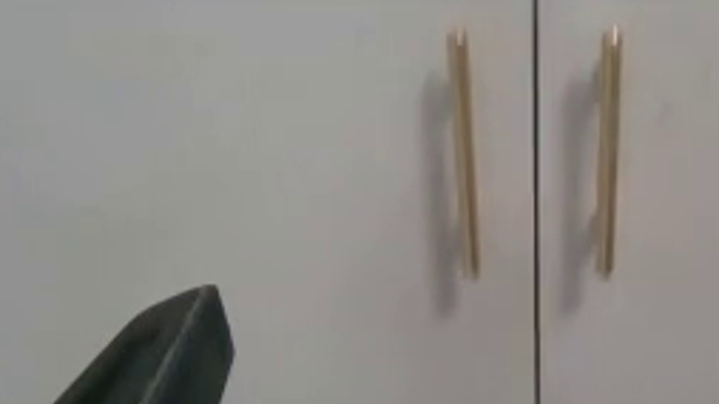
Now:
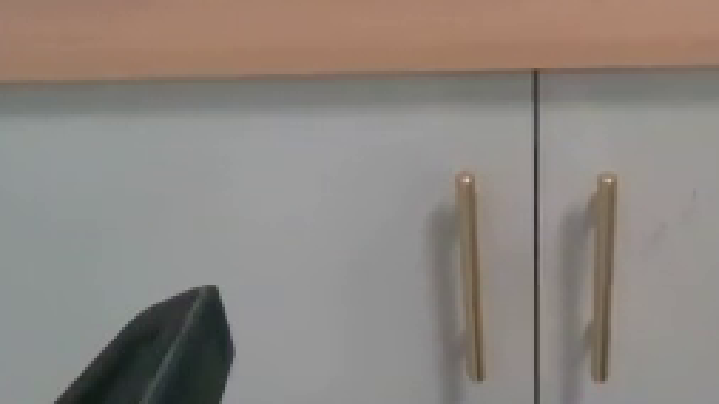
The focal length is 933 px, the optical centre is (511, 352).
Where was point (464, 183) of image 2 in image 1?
[457, 45]
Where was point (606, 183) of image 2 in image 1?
[611, 45]
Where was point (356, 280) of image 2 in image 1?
[341, 163]
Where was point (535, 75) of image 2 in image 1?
out of view
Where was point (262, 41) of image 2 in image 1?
out of view
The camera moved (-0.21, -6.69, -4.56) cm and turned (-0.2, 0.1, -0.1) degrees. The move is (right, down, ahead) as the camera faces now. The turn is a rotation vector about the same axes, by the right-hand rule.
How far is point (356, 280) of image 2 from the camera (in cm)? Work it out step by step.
Match in image 1: (341, 163)
Lens distortion: small
Corrected for the turn = (341, 163) rotated by (0.2, -0.1, 0.1) degrees = (340, 159)
Shift in y = 159 - 280 = -121 px
Pixels from centre = 159 - 352 = -193 px
Depth = (focal length * move down - pixels from centre * move ahead) / shift = (933 * (-6.69) - (-193) * (-4.56)) / (-121) = (-6241.77 - 880.08) / (-121) = -7121.85 / (-121) = 58.9 cm
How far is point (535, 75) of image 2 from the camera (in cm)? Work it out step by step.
Match in image 1: out of view, so can't triangulate
Depth by eye: about 50.6 cm
